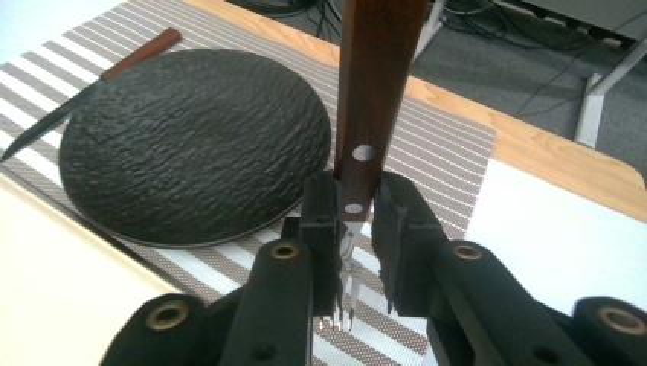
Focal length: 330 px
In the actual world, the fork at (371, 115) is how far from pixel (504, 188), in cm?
27.0 cm

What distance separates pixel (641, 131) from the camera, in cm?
130.7 cm

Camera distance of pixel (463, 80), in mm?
1384 mm

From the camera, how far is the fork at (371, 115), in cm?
6.9 cm

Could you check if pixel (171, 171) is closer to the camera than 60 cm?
yes

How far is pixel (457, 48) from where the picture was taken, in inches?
59.4 in

